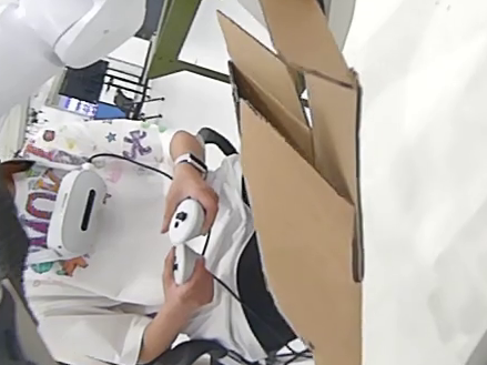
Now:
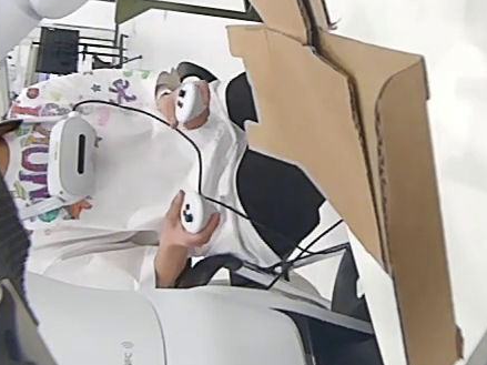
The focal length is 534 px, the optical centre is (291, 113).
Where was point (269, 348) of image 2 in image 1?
out of view
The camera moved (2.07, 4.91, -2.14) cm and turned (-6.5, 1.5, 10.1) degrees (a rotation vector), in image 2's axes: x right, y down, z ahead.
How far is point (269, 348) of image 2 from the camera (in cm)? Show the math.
Same point in image 1: out of view, so can't triangulate
Estimated depth ≈ 60.6 cm
